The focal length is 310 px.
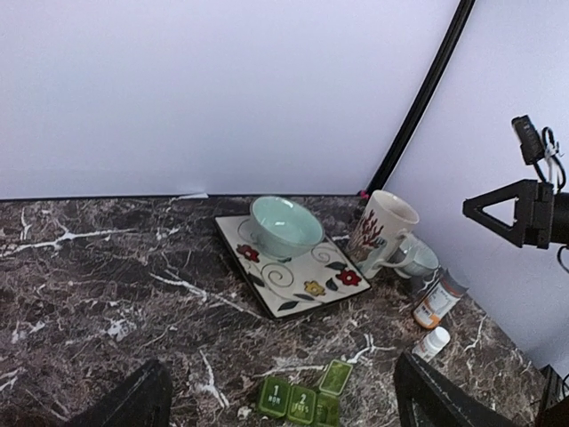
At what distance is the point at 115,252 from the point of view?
367 mm

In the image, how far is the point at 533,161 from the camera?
0.808ft

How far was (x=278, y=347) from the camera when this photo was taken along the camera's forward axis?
1.139 ft

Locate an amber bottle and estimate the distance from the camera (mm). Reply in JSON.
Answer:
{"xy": [437, 303], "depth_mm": 439}

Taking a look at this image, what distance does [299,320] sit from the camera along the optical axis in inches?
15.56

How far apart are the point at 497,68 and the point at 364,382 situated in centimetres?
78.7

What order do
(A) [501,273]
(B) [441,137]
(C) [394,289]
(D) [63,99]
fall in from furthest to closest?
(B) [441,137], (A) [501,273], (C) [394,289], (D) [63,99]

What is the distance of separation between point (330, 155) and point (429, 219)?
1.121 feet

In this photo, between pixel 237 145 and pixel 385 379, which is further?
pixel 237 145

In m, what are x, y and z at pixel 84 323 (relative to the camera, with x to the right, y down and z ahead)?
(-0.207, 0.117, 0.269)

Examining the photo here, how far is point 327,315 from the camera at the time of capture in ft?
1.384

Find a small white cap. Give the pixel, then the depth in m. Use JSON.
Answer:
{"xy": [433, 342], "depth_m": 0.374}

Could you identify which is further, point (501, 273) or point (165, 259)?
point (501, 273)

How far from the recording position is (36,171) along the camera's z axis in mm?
375

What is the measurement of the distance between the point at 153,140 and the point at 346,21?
429 millimetres

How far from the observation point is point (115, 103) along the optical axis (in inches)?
15.54

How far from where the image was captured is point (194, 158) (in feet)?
1.752

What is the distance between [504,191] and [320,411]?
291 millimetres

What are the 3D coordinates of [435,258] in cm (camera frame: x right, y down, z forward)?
(32.9, 9.1, 57.4)
